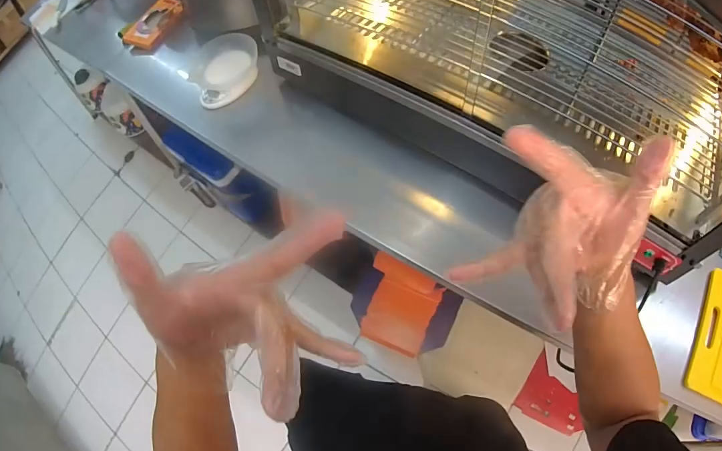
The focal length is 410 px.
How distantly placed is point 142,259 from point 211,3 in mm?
874

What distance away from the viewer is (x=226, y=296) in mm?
258

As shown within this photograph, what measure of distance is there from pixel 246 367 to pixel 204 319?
1272mm

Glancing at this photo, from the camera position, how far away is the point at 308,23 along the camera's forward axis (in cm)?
87.2

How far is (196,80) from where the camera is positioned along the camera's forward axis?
844 millimetres

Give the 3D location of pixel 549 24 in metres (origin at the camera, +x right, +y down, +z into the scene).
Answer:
(0.366, -0.395, 0.674)

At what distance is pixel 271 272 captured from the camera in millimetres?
250

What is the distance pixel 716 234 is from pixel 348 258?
921 millimetres

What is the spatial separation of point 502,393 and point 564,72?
2.650ft

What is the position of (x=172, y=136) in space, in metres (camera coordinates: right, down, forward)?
(-0.650, -0.292, 1.271)

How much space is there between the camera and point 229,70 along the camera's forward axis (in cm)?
83.3

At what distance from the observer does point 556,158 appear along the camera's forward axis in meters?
0.228

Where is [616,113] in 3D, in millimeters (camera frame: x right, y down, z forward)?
(441, -192, 590)

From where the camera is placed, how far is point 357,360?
288mm

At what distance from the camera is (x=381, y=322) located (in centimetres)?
110.2

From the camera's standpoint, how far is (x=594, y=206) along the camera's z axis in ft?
0.851
